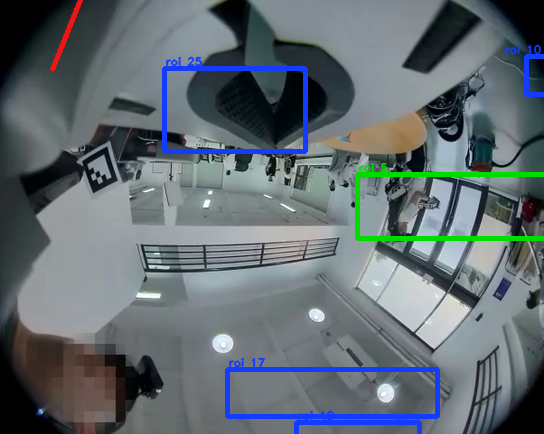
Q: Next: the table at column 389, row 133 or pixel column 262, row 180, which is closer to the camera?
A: Comparing how far the table at column 389, row 133 and pixel column 262, row 180 are from the camera, the nearer is the table at column 389, row 133.
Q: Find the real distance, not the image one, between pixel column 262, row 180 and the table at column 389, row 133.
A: Between pixel column 262, row 180 and the table at column 389, row 133, the distance is 5.91 meters.
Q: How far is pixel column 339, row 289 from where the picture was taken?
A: The depth of pixel column 339, row 289 is 4.29 meters.
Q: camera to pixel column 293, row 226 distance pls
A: Pixel column 293, row 226 has a depth from the camera of 3.39 meters.
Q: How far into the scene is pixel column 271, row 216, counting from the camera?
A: The range from the camera to pixel column 271, row 216 is 4.55 meters.
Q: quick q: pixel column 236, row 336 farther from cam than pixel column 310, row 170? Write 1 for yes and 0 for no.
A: 0
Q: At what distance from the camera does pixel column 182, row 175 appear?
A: In camera coordinates, pixel column 182, row 175 has a depth of 5.77 meters.
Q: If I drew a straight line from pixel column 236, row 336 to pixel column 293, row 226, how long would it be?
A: The distance from pixel column 236, row 336 to pixel column 293, row 226 is 3.66 meters.
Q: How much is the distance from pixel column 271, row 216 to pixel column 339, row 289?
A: As the crow flies, pixel column 271, row 216 to pixel column 339, row 289 is 3.59 meters.
